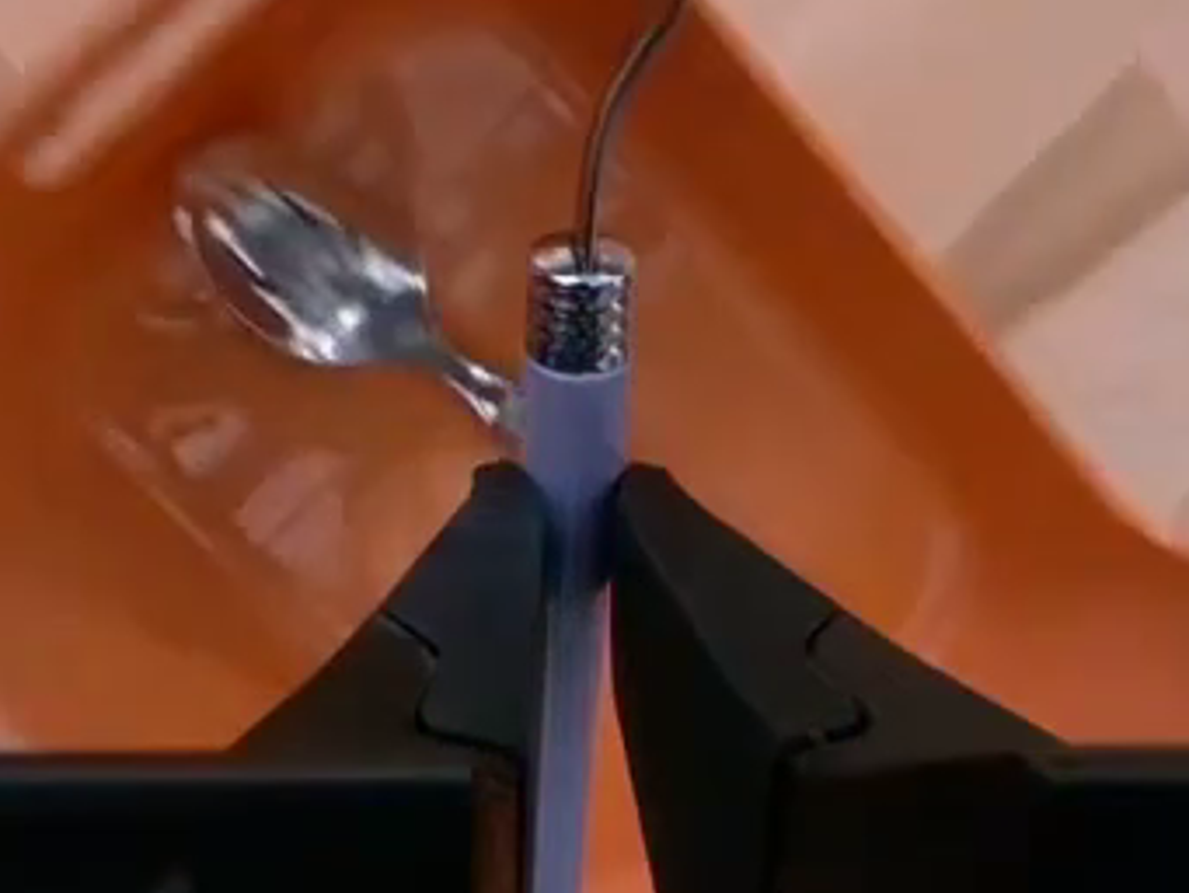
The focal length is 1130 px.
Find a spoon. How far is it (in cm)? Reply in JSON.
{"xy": [312, 284], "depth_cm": 20.4}
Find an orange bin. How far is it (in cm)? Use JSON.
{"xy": [134, 504], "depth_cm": 21.0}
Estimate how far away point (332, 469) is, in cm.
21.8
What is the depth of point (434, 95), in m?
0.219
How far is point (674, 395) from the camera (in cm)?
22.6
